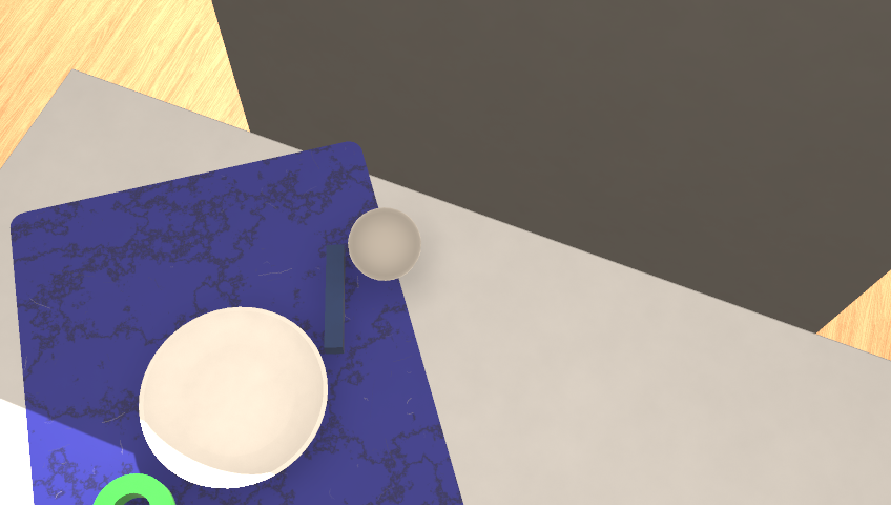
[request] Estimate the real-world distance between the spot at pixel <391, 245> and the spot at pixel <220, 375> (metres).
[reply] roughly 0.190 m
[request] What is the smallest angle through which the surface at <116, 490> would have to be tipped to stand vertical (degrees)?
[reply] roughly 90 degrees
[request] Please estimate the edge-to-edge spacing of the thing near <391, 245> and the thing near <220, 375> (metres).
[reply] roughly 0.074 m
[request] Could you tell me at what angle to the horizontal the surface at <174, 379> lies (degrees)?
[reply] roughly 24 degrees
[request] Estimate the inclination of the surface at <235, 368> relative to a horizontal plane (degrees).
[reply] roughly 0 degrees
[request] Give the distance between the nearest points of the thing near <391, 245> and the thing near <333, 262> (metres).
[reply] roughly 0.008 m
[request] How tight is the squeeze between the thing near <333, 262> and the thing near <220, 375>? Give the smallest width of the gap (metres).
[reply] roughly 0.006 m
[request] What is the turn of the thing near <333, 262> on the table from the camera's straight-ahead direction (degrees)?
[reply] roughly 6 degrees
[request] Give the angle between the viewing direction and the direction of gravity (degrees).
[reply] roughly 26 degrees
